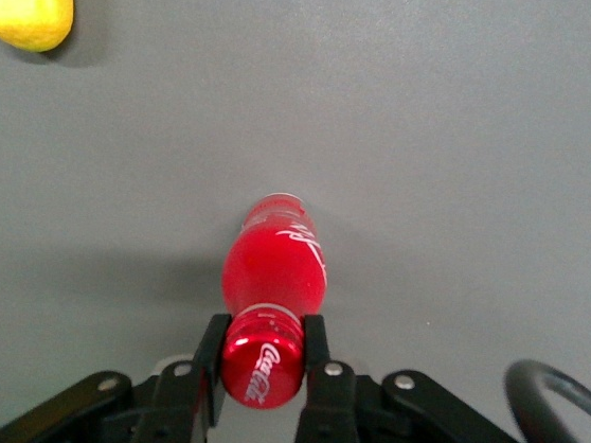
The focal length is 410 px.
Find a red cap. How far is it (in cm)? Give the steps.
Pixel: (263, 355)
Endpoints: (262, 304), (262, 408)
Size in the image = 408 − 304 = 104 px
Physical size ≈ 3.1 cm
Distance from the camera = focal length × physical size ÷ size in the image = 410 × 3.1 ÷ 104 = 12.2 cm
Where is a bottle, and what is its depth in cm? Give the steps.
Pixel: (274, 281)
Endpoints: (225, 300), (321, 302)
Size in the image = √((321 − 225)² + (302 − 300)²) = 96 px
Physical size ≈ 4.1 cm
Distance from the camera = focal length × physical size ÷ size in the image = 410 × 4.1 ÷ 96 = 17.5 cm
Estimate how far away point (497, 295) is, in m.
0.320
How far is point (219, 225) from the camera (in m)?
0.303
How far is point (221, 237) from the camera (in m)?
0.304
